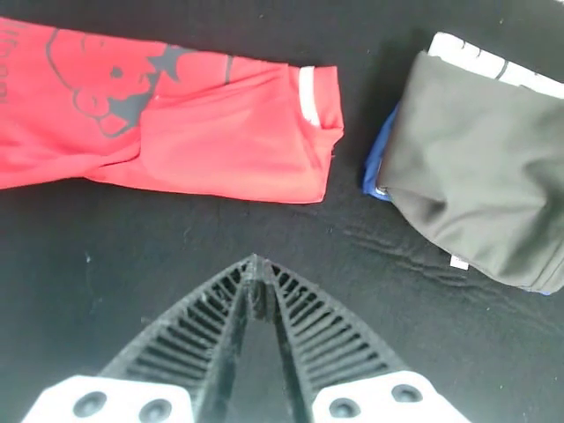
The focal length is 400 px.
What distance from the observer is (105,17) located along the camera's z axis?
1.061ft

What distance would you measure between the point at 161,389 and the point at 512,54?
415mm

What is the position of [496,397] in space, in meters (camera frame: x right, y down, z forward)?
(0.166, 0.153, 0.327)

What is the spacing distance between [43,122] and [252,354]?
0.742 ft

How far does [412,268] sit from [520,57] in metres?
0.225

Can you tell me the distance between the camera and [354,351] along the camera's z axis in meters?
0.091

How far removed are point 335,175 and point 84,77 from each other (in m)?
0.203

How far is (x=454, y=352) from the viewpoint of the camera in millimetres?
328

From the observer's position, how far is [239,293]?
11.3 cm

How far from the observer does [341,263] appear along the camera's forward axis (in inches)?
12.82

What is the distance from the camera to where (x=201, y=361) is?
0.290ft

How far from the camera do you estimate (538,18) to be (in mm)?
381

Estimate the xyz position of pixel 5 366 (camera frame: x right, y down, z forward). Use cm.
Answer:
(-20.6, 11.0, 28.2)

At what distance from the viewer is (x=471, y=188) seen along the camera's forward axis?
28.5cm
